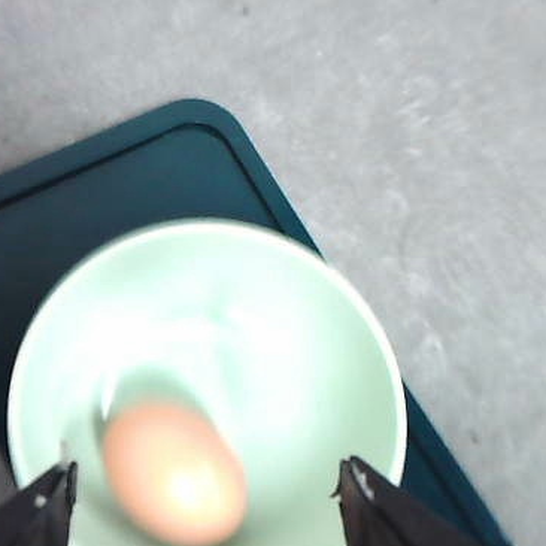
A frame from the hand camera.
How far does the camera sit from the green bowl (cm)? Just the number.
29

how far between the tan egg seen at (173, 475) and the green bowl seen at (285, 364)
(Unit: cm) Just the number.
7

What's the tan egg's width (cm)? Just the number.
7

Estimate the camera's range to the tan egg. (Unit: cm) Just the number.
25

